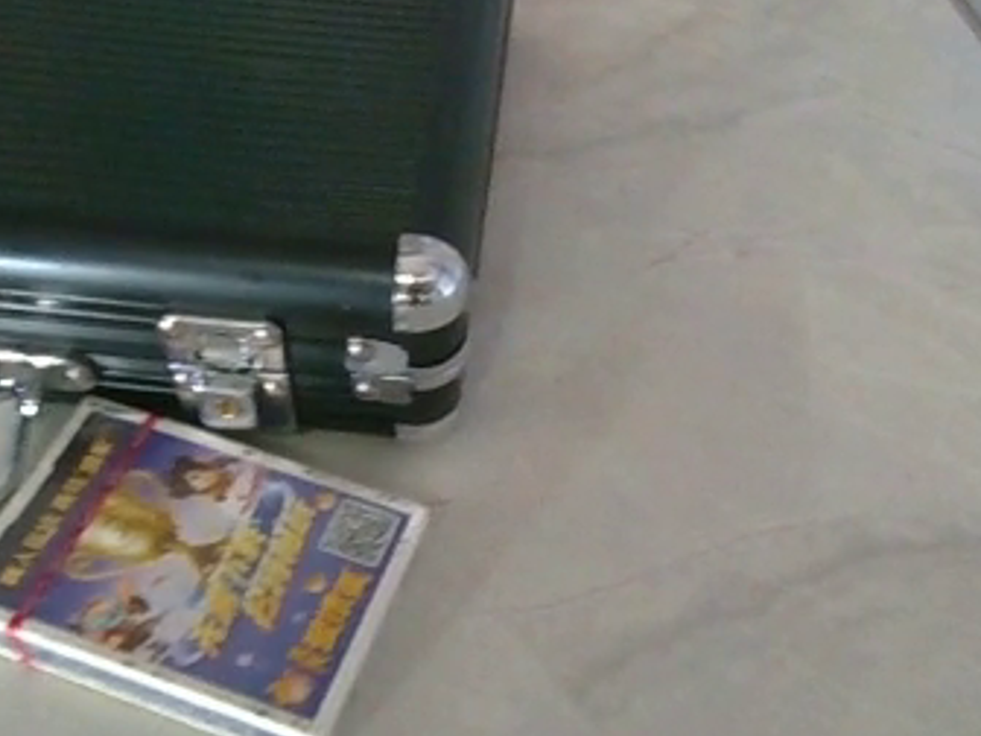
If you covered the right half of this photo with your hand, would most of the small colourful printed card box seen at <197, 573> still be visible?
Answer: Yes.
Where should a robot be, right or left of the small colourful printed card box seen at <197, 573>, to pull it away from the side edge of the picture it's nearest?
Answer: Right.
